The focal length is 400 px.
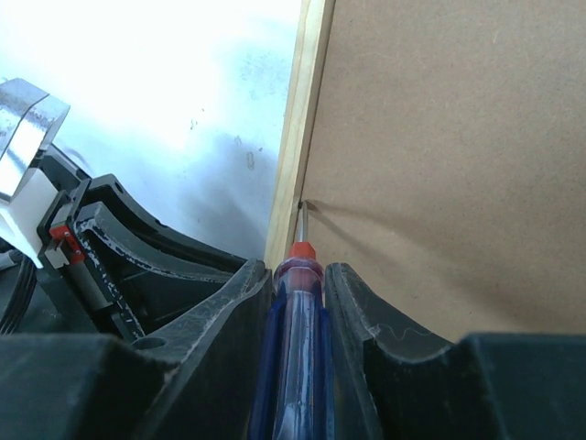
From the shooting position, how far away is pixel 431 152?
18.8 centimetres

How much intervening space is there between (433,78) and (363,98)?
0.122 feet

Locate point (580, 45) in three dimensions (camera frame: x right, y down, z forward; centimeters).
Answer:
(10.9, -6.6, 14.6)

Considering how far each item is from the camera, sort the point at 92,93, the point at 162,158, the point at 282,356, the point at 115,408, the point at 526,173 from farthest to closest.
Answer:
the point at 92,93, the point at 162,158, the point at 526,173, the point at 282,356, the point at 115,408

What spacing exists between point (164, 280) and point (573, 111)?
199 mm

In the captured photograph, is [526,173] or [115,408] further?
[526,173]

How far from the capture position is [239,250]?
0.955 ft

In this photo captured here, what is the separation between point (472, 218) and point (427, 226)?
0.073ft

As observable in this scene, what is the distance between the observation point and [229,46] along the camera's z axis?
0.261m

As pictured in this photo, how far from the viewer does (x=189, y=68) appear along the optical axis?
28.8 centimetres

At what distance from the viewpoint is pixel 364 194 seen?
0.705 ft

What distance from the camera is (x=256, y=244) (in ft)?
0.917

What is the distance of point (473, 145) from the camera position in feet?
0.577

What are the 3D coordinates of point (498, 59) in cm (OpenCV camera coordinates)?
(8.7, -6.8, 16.3)

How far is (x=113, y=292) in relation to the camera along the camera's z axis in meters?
0.198

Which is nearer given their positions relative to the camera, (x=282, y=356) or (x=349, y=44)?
(x=282, y=356)

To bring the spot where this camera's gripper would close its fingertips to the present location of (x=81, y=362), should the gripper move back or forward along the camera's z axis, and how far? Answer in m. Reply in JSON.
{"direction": "back", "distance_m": 0.117}

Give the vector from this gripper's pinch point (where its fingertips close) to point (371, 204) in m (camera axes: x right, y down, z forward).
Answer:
(0.041, -0.026, 0.064)

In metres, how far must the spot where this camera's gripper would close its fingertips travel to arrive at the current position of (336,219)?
0.085

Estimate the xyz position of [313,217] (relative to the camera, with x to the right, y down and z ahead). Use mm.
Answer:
(13, -1, 239)

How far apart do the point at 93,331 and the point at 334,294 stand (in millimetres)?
145

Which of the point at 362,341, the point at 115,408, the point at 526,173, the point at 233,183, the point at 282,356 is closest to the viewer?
the point at 115,408

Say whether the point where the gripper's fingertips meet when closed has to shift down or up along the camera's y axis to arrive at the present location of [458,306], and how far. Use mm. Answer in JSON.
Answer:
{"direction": "down", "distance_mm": 25}

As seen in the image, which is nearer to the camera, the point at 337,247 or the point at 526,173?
the point at 526,173

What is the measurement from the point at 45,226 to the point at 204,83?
148 millimetres

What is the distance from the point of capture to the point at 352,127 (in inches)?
8.32
